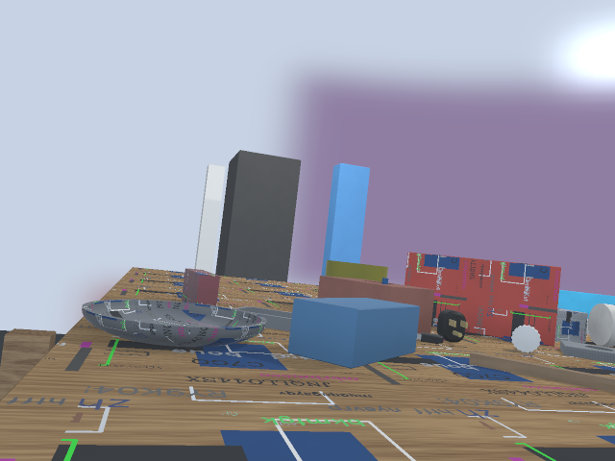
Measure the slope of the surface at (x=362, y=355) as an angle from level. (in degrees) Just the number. 90
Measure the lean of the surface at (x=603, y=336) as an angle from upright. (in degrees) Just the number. 1
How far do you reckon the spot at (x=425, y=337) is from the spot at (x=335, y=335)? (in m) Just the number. 0.197
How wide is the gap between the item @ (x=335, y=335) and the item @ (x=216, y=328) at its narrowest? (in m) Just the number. 0.023
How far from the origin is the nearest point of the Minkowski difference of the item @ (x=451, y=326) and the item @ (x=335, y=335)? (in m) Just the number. 0.094
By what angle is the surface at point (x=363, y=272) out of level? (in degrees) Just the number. 89
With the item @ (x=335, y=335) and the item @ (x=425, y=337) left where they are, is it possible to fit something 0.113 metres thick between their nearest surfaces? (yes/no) no
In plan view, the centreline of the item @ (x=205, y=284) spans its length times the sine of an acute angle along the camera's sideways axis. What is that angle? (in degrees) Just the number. 22
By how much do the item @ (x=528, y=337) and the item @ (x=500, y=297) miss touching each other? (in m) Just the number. 0.056
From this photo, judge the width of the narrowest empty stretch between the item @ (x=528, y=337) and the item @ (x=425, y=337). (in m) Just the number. 0.076
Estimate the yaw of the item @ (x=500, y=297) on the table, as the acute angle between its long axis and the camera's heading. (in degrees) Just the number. 63
